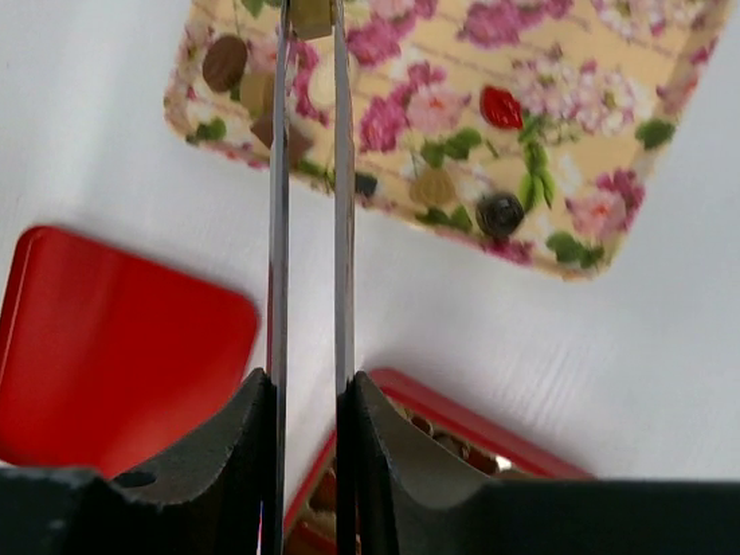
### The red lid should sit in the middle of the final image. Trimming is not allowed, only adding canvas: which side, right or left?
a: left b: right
a

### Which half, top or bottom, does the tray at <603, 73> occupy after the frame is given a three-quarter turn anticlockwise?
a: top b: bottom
b

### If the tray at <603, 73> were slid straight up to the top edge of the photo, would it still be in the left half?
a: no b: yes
a

